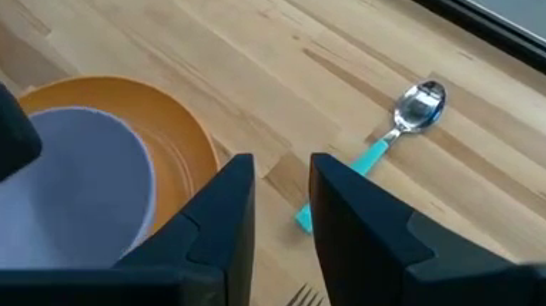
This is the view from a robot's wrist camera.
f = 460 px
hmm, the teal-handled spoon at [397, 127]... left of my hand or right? right
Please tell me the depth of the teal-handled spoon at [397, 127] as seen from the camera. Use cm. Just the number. 44.5
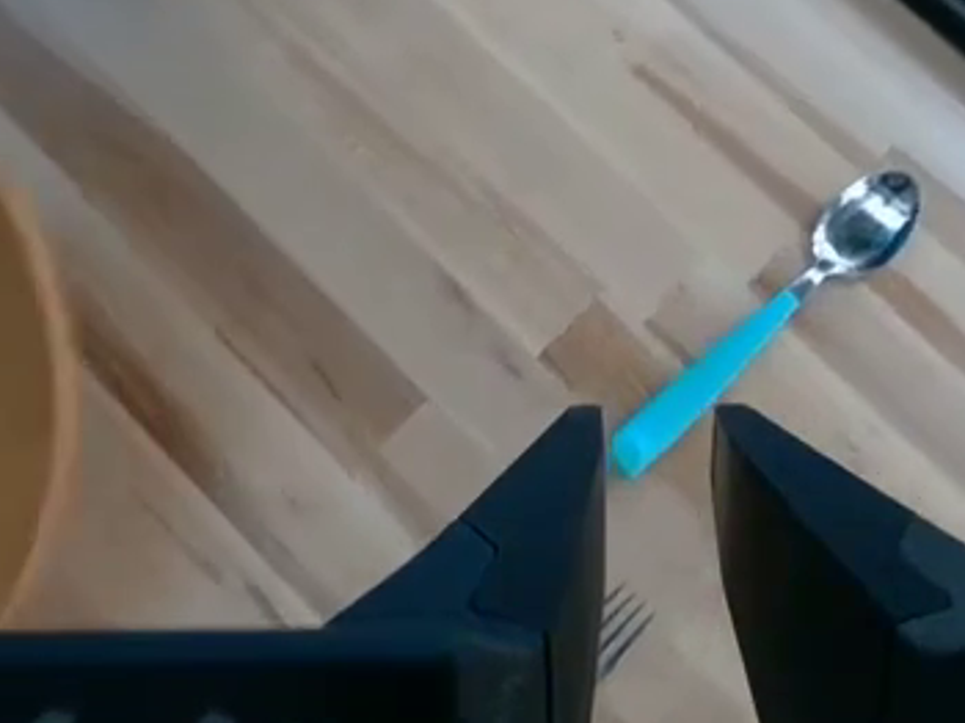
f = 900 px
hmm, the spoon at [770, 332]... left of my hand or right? right
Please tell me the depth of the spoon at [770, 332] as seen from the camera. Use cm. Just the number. 40.0
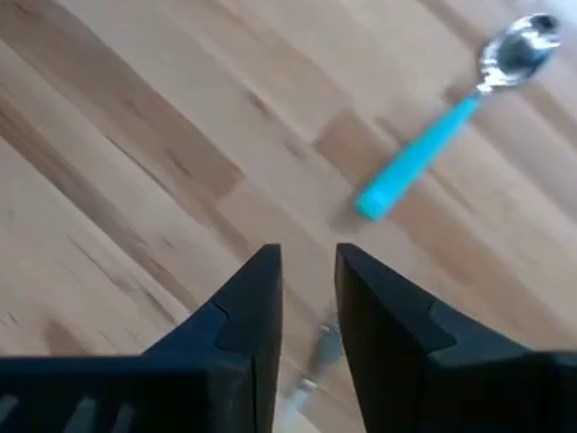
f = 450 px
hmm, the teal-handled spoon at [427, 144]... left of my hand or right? right
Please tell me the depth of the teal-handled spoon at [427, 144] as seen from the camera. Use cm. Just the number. 30.8
